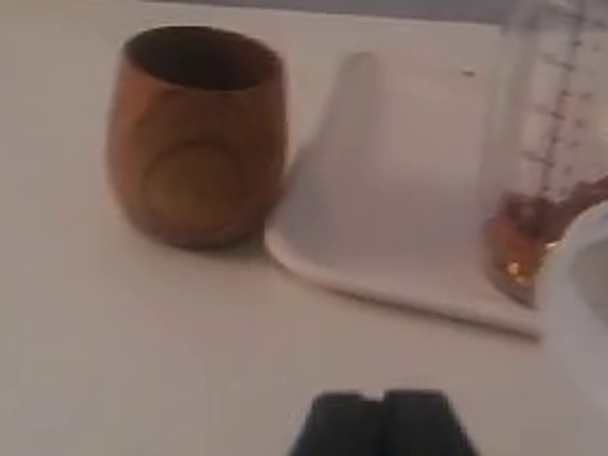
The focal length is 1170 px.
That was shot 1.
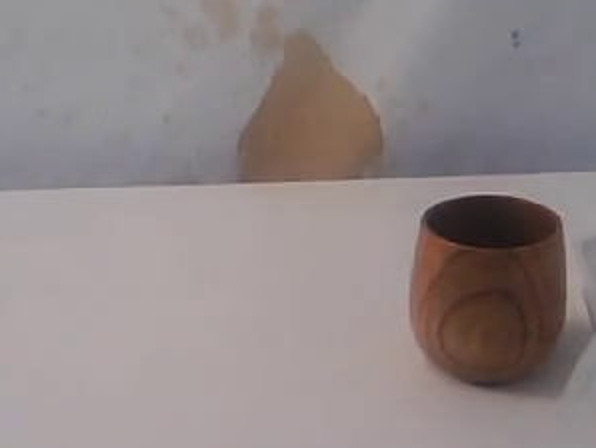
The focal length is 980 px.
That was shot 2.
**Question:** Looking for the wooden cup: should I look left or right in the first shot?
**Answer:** left

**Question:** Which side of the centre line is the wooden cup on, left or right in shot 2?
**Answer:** right

